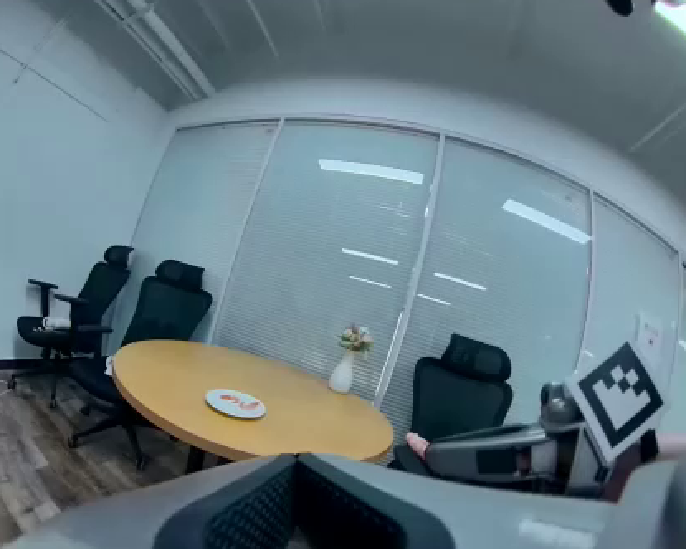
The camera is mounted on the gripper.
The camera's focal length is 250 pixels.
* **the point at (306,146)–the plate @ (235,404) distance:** 1.58m
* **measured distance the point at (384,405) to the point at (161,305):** 1.43m
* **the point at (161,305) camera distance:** 1.26m
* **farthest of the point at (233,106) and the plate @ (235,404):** The point at (233,106)
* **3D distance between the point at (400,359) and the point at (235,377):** 0.84m
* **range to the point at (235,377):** 0.71m
